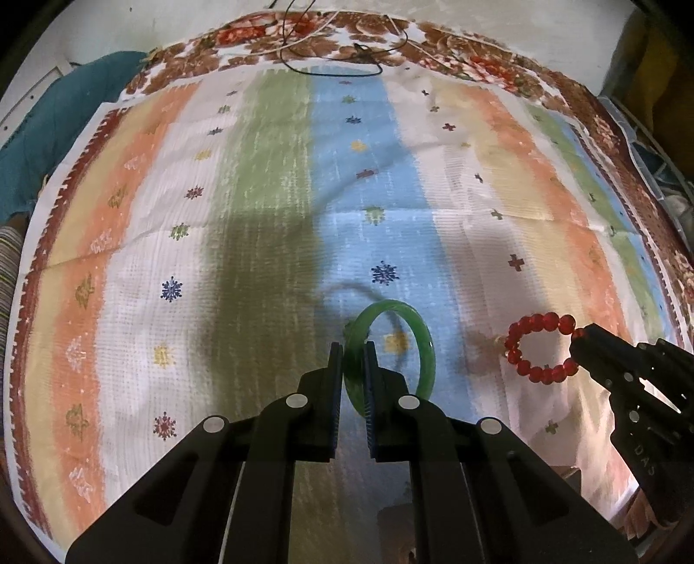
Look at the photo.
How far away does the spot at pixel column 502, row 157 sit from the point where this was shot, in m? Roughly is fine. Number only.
0.32

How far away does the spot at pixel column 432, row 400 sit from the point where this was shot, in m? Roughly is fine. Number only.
0.18

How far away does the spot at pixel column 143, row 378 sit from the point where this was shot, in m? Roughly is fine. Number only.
0.16

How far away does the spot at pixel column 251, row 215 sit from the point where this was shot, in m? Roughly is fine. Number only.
0.23

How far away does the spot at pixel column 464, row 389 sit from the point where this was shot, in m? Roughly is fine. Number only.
0.19

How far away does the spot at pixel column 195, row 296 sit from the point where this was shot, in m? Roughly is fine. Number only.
0.19

